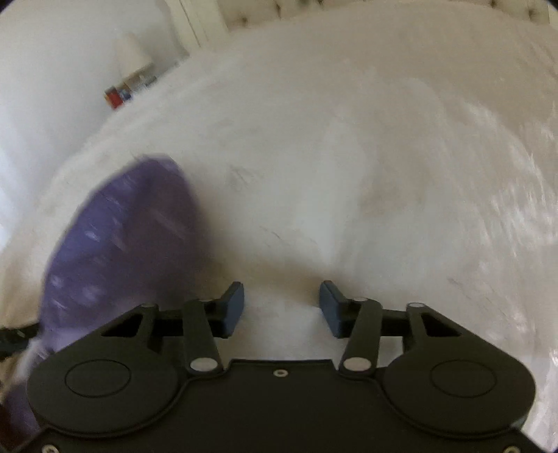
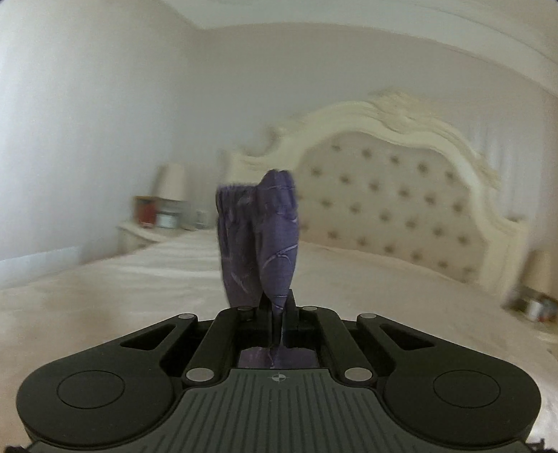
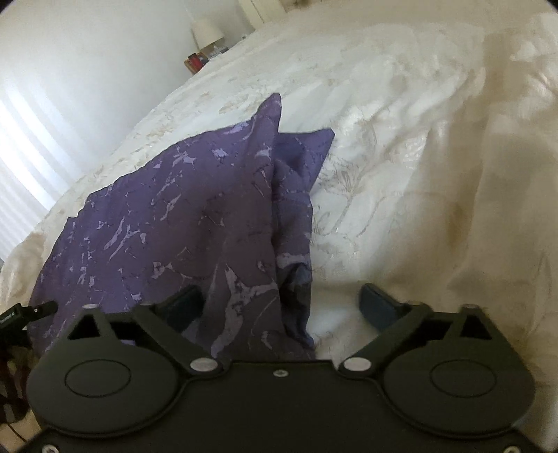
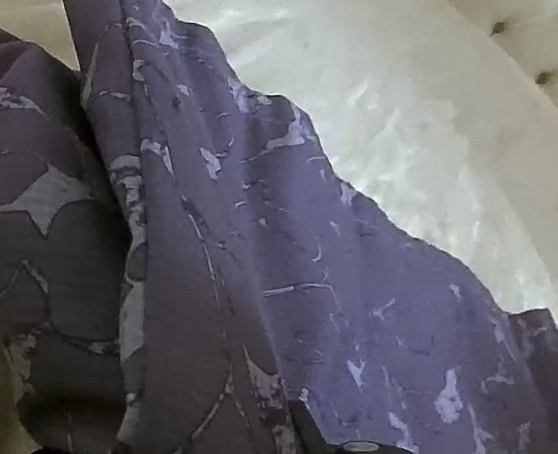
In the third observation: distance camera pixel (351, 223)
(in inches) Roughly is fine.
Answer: 6
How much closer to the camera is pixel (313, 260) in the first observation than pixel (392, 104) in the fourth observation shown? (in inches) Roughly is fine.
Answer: 22
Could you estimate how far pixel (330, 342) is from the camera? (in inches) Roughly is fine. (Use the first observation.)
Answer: 4
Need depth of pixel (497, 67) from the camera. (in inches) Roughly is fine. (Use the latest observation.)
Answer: 47
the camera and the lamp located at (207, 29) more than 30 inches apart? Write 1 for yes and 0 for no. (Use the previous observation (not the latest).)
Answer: 1
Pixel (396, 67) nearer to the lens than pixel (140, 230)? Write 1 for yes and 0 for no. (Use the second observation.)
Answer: 1
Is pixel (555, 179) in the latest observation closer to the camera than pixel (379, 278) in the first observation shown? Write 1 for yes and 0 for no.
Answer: 0
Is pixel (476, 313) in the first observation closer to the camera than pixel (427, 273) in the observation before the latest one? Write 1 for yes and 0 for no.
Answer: 1
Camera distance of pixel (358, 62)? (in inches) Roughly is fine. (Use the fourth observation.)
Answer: 28
